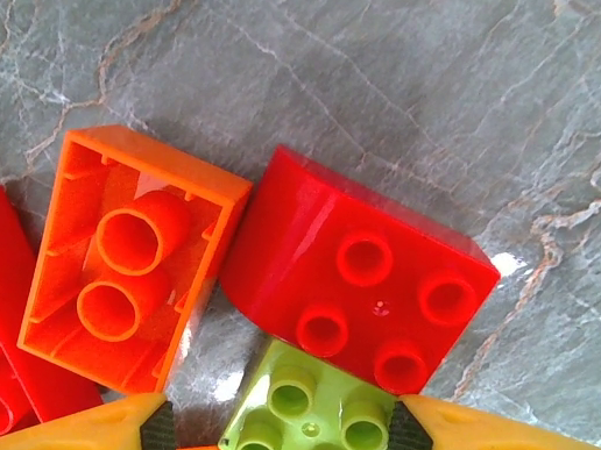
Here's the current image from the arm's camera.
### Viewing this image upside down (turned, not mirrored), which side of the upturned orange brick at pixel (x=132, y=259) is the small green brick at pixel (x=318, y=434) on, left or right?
left

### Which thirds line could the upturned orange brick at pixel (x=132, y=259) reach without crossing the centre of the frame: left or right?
left

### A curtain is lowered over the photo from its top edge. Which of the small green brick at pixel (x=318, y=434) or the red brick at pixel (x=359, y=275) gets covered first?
the red brick

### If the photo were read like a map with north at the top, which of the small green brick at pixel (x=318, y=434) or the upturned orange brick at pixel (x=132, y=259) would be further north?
the upturned orange brick

